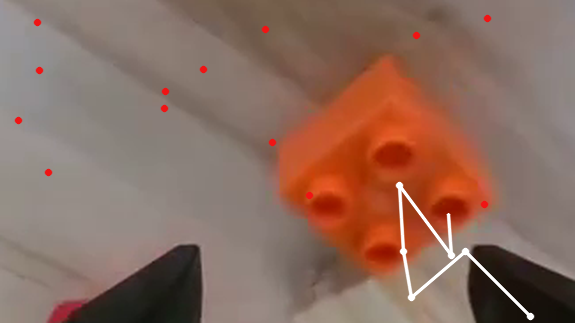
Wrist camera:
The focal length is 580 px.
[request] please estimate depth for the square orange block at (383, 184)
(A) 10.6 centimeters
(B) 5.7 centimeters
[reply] (A) 10.6 centimeters
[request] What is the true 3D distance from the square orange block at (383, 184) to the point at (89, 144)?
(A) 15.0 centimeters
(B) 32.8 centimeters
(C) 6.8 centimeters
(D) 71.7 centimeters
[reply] (C) 6.8 centimeters
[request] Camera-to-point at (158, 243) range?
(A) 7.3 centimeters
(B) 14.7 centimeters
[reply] (B) 14.7 centimeters
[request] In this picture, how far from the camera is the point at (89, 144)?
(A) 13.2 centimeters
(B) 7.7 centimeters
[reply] (A) 13.2 centimeters
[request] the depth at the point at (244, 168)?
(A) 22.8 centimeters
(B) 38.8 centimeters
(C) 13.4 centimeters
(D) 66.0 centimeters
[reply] (C) 13.4 centimeters
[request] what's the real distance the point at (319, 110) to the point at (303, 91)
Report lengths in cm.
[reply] 0.6 centimeters.
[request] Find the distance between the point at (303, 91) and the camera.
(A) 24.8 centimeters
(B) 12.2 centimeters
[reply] (B) 12.2 centimeters
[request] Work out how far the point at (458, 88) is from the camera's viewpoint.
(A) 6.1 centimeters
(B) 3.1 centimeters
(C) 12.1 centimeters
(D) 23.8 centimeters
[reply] (C) 12.1 centimeters
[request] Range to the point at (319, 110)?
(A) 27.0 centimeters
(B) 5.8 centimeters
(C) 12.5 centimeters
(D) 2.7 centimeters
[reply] (C) 12.5 centimeters
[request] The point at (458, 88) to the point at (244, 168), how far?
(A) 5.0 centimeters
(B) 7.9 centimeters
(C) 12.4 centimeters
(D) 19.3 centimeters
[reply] (A) 5.0 centimeters
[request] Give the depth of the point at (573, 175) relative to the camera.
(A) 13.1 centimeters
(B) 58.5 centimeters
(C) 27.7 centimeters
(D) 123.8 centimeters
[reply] (A) 13.1 centimeters
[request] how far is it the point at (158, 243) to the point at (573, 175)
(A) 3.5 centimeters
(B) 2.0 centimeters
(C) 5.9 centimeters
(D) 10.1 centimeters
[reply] (D) 10.1 centimeters
